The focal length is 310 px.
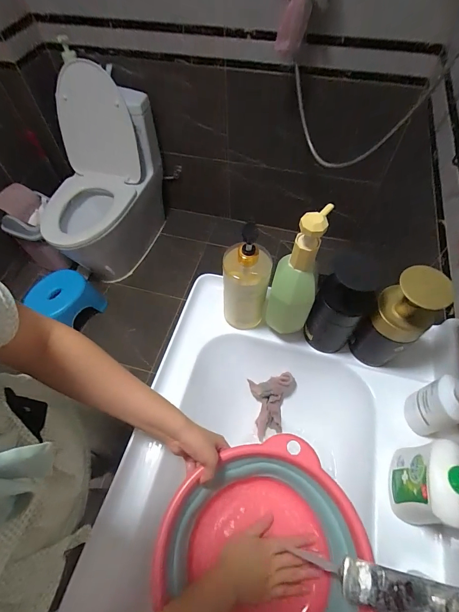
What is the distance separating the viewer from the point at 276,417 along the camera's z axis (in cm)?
62.9

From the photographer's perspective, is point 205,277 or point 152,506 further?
point 205,277

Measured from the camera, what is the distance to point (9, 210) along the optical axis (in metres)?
1.455

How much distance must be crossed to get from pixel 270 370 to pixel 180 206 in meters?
1.615

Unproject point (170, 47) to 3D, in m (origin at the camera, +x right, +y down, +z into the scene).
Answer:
(-0.252, -1.102, 1.334)

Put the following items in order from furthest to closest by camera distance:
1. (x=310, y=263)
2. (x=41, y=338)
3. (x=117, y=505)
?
(x=117, y=505), (x=310, y=263), (x=41, y=338)

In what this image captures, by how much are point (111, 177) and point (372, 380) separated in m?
1.555

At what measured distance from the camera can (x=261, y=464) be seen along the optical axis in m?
0.487

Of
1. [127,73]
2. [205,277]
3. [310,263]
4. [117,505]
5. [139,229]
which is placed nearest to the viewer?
[310,263]

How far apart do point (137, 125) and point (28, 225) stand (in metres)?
0.691

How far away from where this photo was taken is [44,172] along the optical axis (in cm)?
159.4

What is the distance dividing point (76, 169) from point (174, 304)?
2.786ft

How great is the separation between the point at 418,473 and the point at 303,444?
0.148m

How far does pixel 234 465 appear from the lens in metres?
0.477

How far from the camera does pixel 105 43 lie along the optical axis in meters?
1.530

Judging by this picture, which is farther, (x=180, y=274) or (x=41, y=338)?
(x=180, y=274)

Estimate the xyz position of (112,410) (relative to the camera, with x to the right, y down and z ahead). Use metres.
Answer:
(-0.153, 0.135, 0.406)

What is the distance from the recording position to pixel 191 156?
5.568 feet

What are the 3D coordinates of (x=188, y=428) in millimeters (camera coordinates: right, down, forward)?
(-56, 169, 431)

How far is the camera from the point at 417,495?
39.2 cm

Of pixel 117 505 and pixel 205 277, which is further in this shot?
pixel 205 277

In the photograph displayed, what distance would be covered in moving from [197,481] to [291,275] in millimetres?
325

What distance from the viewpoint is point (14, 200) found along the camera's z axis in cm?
146.0
